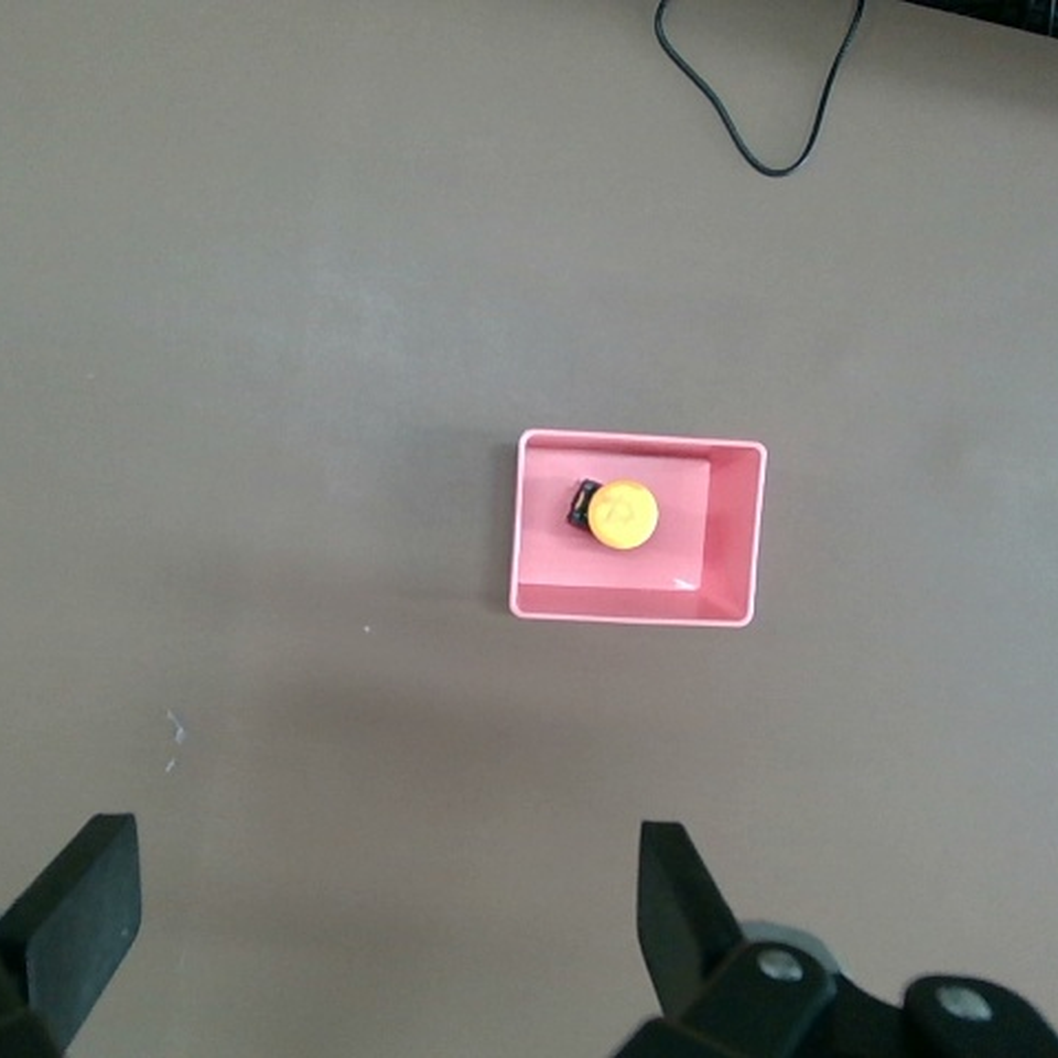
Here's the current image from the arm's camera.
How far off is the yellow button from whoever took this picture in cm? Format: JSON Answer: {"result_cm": 48.1}
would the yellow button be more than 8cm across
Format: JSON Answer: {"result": false}
